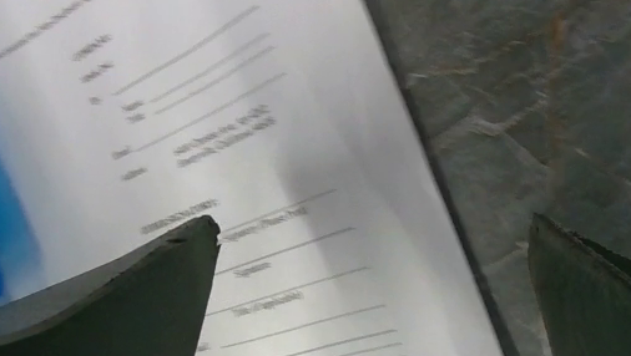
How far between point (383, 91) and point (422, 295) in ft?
0.212

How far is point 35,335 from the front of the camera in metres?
0.076

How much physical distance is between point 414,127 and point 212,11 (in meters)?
0.078

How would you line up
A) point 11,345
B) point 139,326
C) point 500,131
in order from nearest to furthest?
point 11,345 < point 139,326 < point 500,131

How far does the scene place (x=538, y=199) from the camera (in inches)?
5.73

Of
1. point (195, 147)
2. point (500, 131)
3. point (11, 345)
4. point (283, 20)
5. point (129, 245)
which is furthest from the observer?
point (129, 245)

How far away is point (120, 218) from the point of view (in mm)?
217

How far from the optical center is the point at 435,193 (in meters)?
0.158

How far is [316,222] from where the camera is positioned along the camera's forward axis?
0.586 feet

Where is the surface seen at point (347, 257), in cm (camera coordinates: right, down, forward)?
(1.1, 2.6, 17.6)

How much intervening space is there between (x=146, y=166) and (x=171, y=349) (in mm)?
101

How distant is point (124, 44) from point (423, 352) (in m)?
0.149

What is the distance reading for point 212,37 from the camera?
0.183 metres

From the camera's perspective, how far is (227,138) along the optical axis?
0.188 m

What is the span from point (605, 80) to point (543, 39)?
0.77 inches

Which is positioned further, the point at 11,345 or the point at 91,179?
the point at 91,179

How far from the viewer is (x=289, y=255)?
0.609 ft

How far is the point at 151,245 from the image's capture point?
121 mm

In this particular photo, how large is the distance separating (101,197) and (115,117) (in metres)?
0.033

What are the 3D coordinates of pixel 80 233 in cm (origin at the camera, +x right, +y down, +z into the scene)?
(-9.4, 2.2, 22.8)

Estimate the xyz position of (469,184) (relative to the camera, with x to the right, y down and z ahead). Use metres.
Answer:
(0.045, 0.002, 0.154)

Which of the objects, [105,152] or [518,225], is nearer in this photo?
[518,225]
